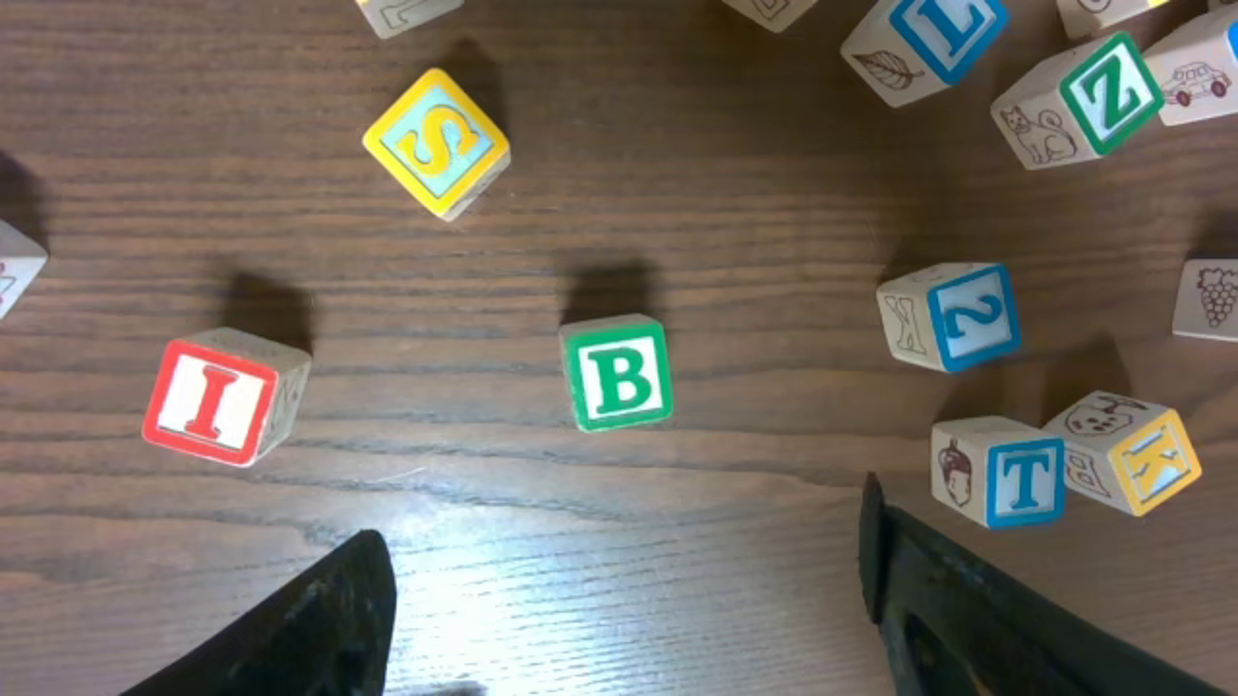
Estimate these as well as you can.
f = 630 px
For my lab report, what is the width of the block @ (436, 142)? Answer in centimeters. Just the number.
3.2
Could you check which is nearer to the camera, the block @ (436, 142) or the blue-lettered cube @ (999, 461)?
block
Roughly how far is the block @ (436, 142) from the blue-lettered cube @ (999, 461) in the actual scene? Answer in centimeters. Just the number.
20.7
